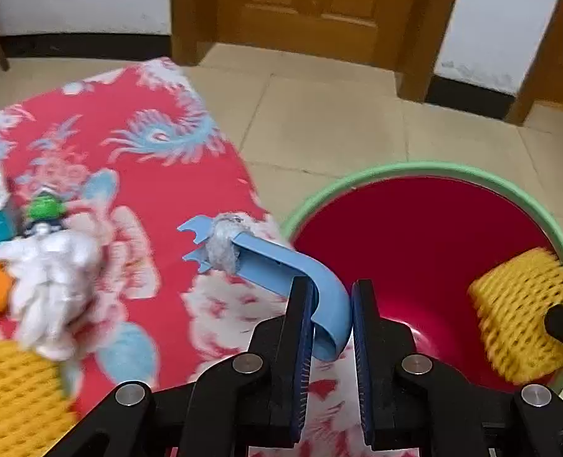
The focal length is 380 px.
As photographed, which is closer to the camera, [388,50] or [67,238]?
[67,238]

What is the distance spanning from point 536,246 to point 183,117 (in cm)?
32.7

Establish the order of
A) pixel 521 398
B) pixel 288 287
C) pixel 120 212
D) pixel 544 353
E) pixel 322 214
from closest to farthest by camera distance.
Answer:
pixel 521 398, pixel 288 287, pixel 544 353, pixel 120 212, pixel 322 214

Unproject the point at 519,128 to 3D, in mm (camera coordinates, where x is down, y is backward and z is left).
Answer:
(-388, -1287, -942)

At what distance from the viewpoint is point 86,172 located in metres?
0.267

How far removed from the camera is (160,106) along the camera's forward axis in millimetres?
321

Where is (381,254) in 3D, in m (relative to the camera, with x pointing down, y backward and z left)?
(0.029, -0.404, -0.106)

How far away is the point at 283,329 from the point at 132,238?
0.171 metres

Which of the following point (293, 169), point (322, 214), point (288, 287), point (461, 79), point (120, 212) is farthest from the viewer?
point (461, 79)

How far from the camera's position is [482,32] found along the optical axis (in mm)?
1057

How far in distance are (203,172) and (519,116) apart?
145.8cm

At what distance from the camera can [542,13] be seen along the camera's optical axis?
0.932 meters

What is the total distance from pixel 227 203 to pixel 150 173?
6.6 cm

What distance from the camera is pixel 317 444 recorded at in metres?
0.165

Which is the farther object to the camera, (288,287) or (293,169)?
(293,169)

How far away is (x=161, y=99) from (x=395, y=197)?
234mm

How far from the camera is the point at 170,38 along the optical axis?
1.321 meters

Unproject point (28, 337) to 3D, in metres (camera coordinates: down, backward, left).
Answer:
(0.055, -0.154, 0.125)

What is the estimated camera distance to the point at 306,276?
0.126 metres

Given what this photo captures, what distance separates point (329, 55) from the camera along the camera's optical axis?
146.2 cm

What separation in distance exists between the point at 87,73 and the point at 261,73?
0.740 meters

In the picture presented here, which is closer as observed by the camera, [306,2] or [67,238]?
[67,238]

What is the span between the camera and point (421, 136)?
120.4cm
